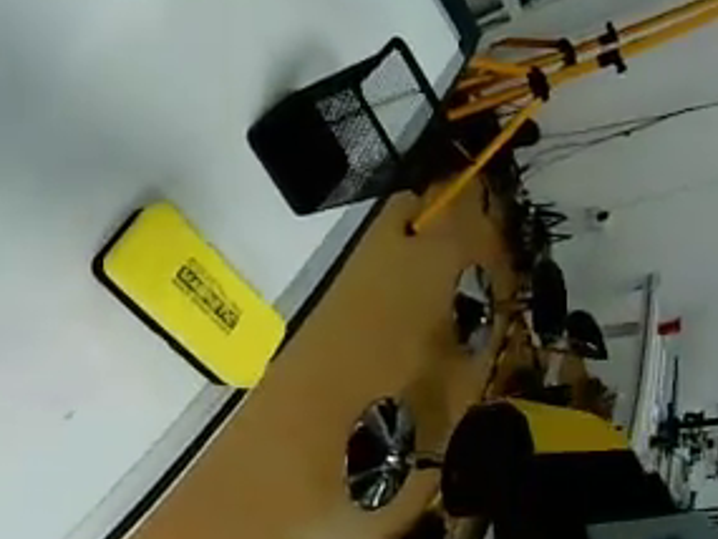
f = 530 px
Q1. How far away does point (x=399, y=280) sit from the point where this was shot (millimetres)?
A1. 1829

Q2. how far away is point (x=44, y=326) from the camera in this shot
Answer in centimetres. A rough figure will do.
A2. 22

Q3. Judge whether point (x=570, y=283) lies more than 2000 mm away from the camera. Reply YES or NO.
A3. YES

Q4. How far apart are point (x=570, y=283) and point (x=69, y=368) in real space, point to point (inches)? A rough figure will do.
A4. 128

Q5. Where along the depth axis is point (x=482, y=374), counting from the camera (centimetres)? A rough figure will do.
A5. 228

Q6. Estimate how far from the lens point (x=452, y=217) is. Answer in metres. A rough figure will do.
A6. 2.16

